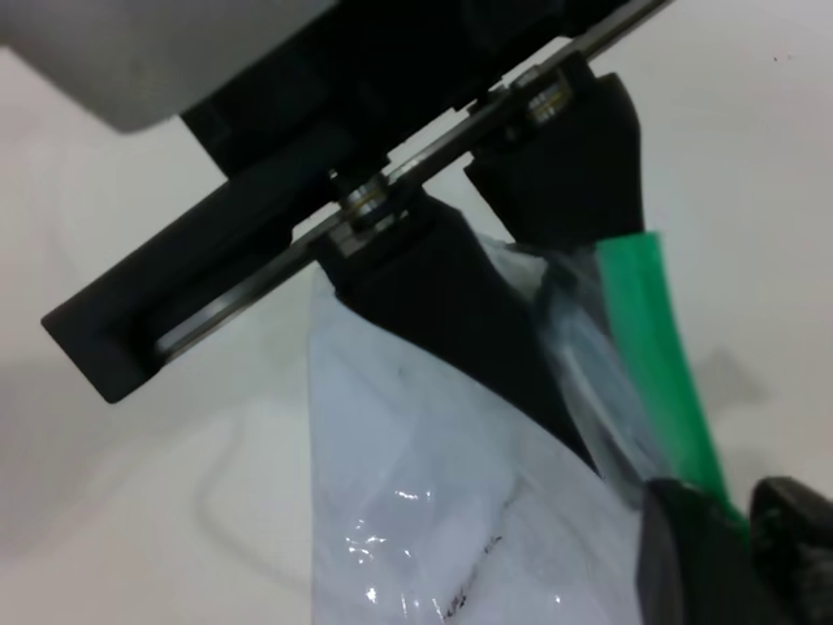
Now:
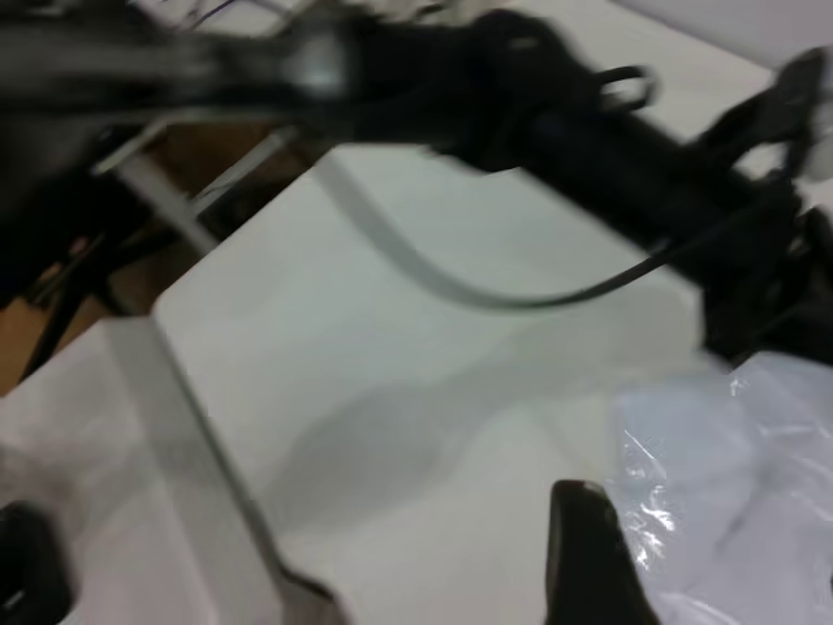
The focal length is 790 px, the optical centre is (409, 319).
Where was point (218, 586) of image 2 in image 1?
out of view
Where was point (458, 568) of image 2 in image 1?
[106, 596]
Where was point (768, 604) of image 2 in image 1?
out of view
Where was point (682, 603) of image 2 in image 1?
out of view
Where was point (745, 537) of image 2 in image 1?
[545, 559]
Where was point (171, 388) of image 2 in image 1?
out of view
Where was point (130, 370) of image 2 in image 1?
out of view
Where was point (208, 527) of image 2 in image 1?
out of view
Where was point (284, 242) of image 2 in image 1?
out of view
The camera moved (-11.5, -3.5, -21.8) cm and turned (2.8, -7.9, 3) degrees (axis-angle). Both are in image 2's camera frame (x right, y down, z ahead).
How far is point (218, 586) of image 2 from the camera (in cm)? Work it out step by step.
Same point in image 1: out of view, so can't triangulate
Depth ≈ 66.0 cm
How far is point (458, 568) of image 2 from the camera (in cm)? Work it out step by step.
Same point in image 1: (106, 596)
Lens distortion: small
Corrected for the turn = (106, 596) rotated by (-2.8, 7.9, -3) degrees = (236, 640)
Parallax in x = 236 - 458 = -222 px
Pixels from centre = 236 - 409 = -173 px
Depth = (focal length * move right - pixels from centre * move ahead) / parallax = (790 * (-11.5) - (-173) * (-21.8)) / (-222) = (-9085 - 3771.4) / (-222) = -12856.4 / (-222) = 57.9 cm
